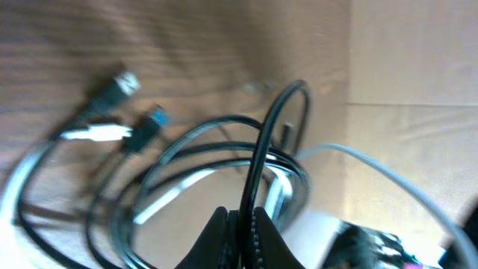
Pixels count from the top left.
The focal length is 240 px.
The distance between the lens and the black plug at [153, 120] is 19.1 cm.
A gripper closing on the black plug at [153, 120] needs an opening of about 1.4 cm.
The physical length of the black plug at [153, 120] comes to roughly 4.4 cm.
